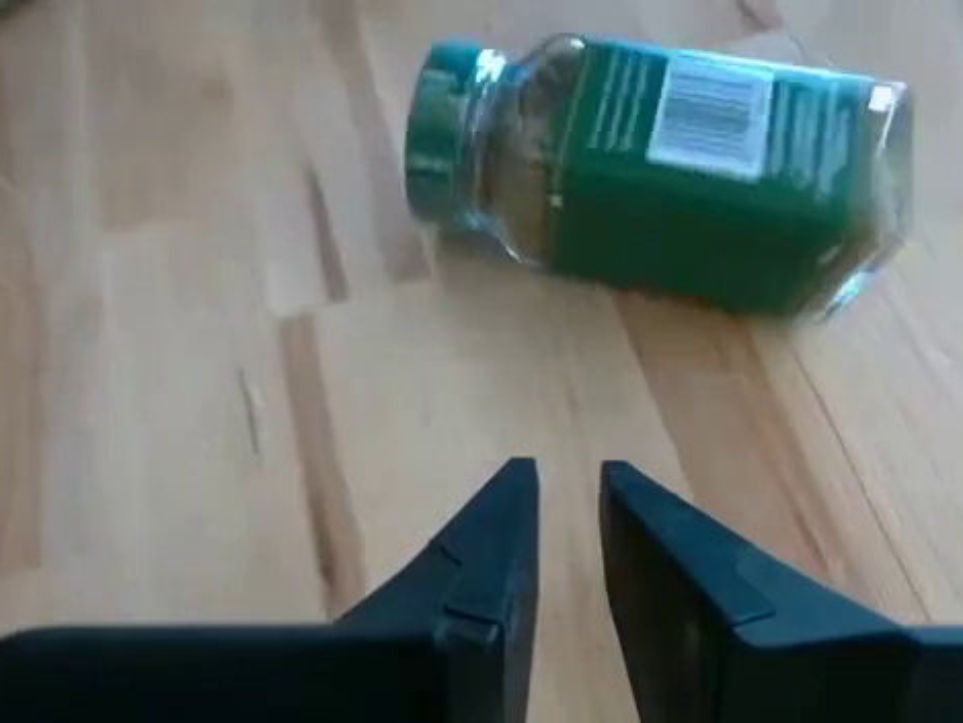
[request] how far away is the green-lidded spice jar from the camera in this shot
[reply] Around 139 mm.
[request] What width must the gripper clear to close on the green-lidded spice jar?
[reply] It's about 54 mm across.
[request] What's your best estimate of how long the green-lidded spice jar is?
[reply] Maybe 115 mm.
